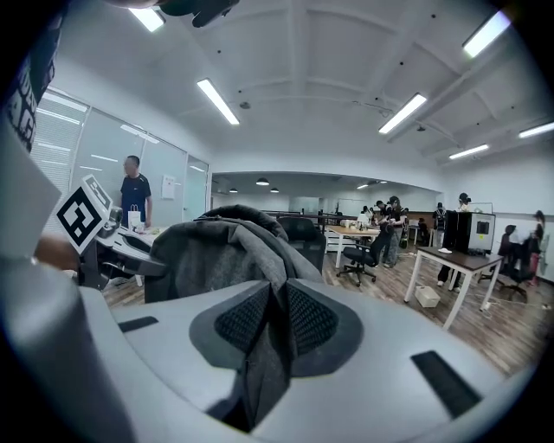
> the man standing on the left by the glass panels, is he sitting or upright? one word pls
Upright
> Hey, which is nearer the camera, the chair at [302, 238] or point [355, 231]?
chair at [302, 238]
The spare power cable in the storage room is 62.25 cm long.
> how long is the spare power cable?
The spare power cable is 62.25 cm long.
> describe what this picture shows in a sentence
A wide fisheye view of an open office or workshop, with a grey gripper up close, dark grey fabric between its jaws, and people, desks and chairs in the background.
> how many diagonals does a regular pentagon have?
A regular pentagon has five diagonals.
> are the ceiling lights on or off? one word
On
